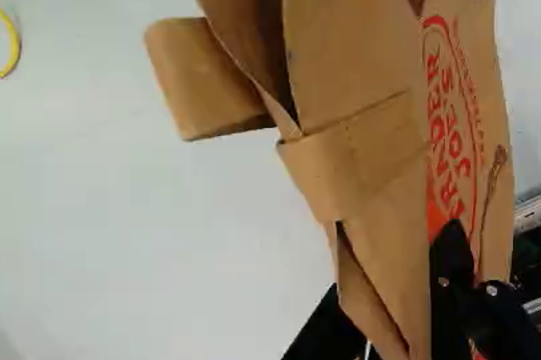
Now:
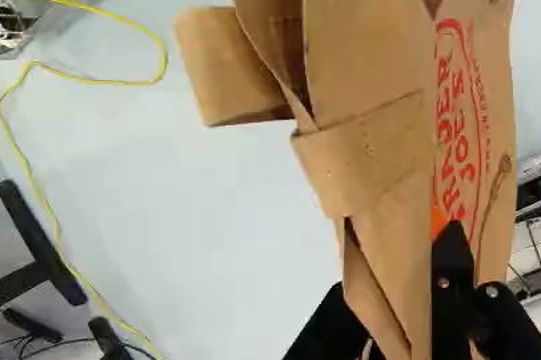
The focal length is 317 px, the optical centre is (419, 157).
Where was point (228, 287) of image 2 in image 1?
[135, 344]
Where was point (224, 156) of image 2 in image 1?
[113, 182]
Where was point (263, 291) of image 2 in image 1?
[182, 349]
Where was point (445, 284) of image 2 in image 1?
on the gripper
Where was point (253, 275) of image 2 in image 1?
[168, 331]
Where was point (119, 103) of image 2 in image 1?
out of view
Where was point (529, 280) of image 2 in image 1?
out of view
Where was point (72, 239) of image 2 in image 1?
out of view
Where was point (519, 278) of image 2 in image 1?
out of view
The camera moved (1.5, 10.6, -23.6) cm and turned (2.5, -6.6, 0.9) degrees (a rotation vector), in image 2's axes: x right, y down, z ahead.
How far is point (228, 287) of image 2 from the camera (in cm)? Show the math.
Same point in image 1: (135, 344)
Lens distortion: too large to triangulate
Estimated depth ≈ 120.5 cm
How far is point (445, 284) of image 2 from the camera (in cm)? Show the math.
Same point in image 1: it moves with the camera, so can't triangulate
Estimated depth ≈ 12.7 cm
